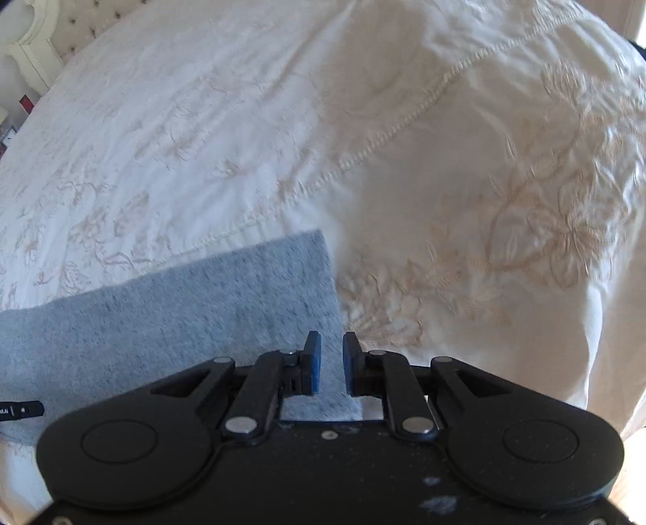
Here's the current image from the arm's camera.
<question>How far does the camera sit from the point at <404, 181> (cm)? No need to be exact.</question>
<answer>22 centimetres</answer>
<question>Which one is closer up, the pants at <182, 307> or the point at <420, 313>?</question>
<answer>The point at <420, 313></answer>
<question>How far is the point at <414, 351> from me, looking through this camera (cm)? No need to be exact.</question>
<answer>18 centimetres</answer>
